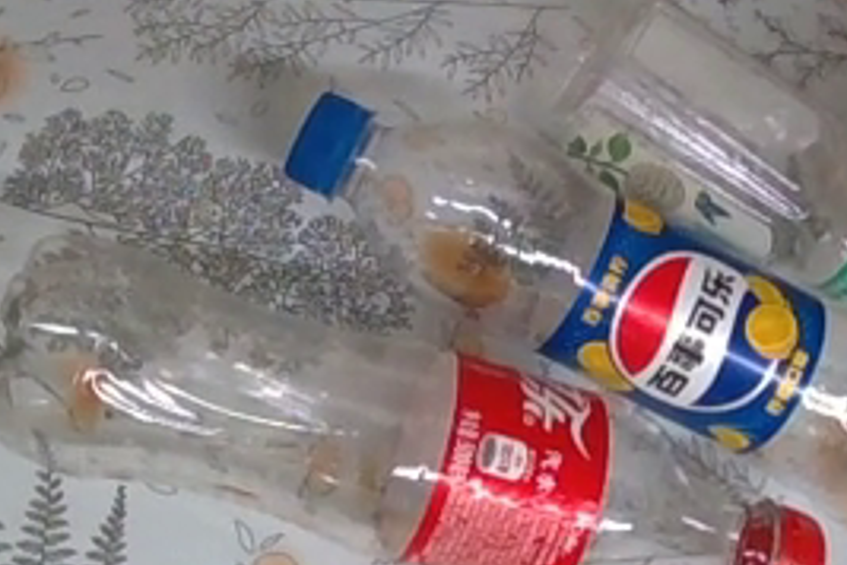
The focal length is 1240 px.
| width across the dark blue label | 0.05 meters |
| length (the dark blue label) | 0.08 meters |
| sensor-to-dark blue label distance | 0.37 meters |
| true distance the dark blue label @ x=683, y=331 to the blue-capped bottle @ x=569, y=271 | 0.04 meters |
